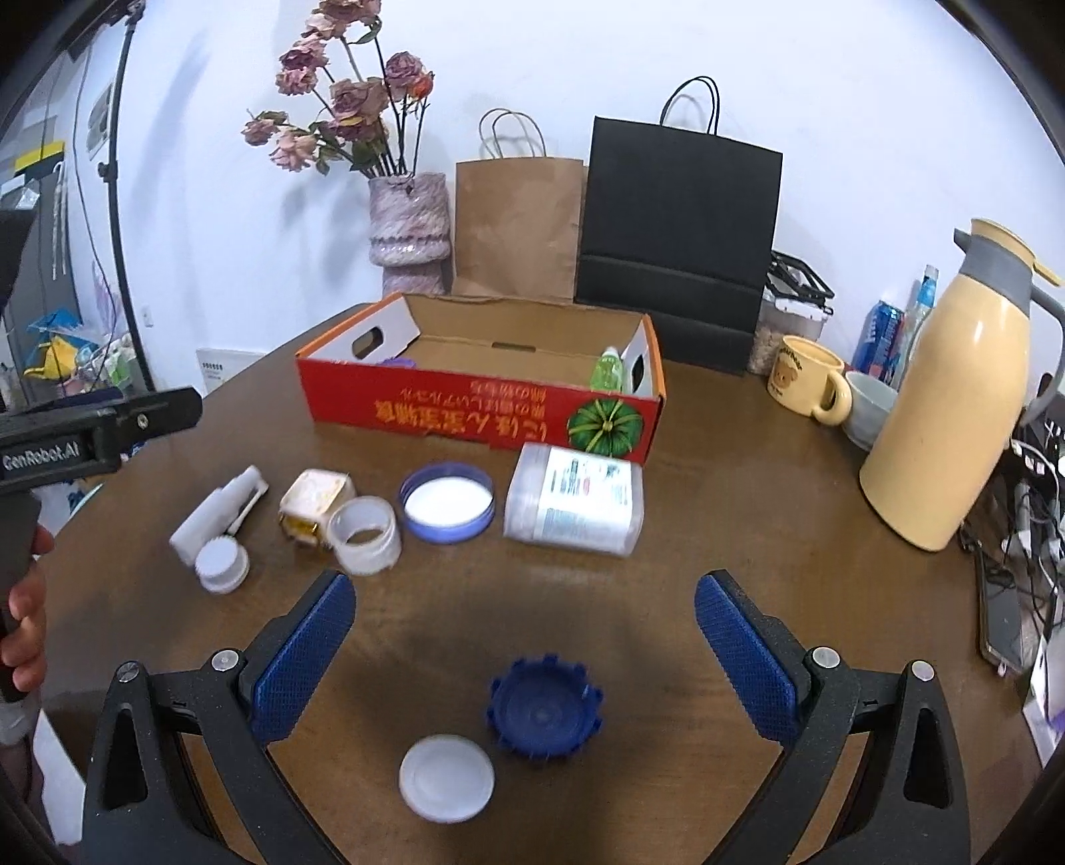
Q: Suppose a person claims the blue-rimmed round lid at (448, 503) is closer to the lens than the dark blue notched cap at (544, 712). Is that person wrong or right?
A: wrong
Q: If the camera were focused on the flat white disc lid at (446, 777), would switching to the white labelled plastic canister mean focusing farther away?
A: yes
